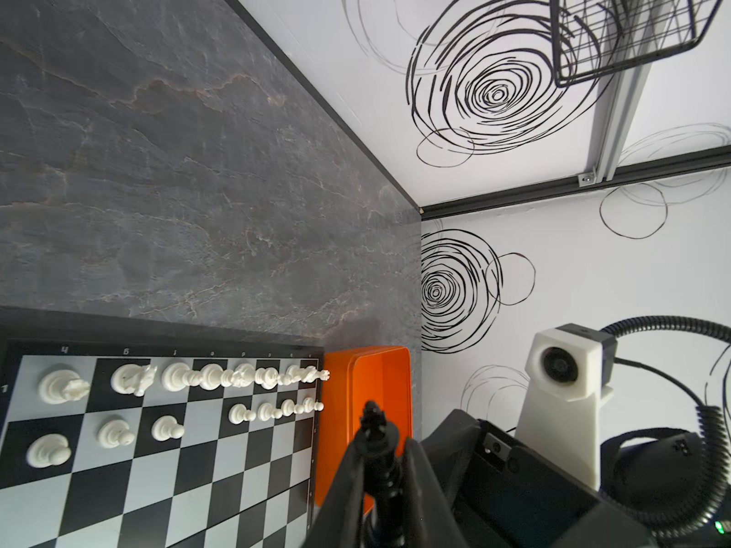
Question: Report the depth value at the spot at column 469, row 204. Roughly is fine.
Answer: about 79 cm

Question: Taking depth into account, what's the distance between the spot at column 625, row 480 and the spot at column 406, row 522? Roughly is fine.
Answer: about 22 cm

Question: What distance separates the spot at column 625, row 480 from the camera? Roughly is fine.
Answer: about 19 cm

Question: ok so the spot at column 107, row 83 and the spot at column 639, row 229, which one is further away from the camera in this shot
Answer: the spot at column 639, row 229

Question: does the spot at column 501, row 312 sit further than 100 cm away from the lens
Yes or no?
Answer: no

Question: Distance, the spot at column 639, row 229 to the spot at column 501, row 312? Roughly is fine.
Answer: about 32 cm

